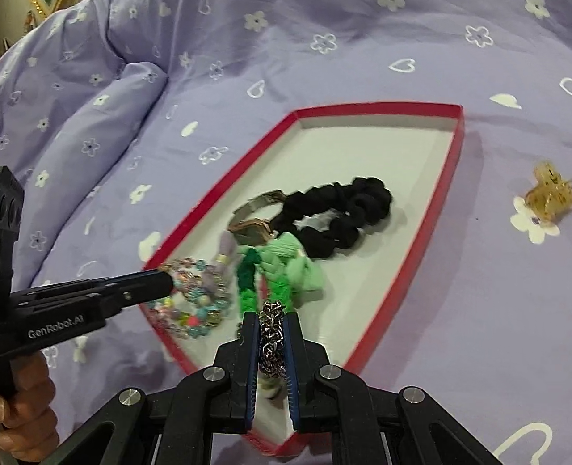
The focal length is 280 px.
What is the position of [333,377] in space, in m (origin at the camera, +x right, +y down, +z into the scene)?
(0.015, 0.043, 0.073)

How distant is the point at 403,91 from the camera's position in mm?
266

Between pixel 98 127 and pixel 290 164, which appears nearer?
pixel 290 164

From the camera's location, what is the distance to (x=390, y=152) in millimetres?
235

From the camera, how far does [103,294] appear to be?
0.423ft

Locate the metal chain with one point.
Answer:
(271, 339)

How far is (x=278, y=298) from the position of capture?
0.492 ft

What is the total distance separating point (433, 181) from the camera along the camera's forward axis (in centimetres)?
19.0

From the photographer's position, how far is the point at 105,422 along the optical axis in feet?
0.149

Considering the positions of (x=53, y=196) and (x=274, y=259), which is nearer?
(x=274, y=259)

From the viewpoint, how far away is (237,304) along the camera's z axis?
193 millimetres

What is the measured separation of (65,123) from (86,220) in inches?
14.12

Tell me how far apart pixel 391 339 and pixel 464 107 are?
9.40 inches

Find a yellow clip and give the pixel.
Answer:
(549, 196)

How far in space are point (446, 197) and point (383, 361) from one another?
12.5 cm

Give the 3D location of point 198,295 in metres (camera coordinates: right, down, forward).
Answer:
(-0.068, 0.049, 0.204)

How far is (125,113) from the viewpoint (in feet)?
1.812

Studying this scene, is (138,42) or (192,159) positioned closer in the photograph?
(192,159)

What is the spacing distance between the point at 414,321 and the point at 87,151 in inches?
26.97
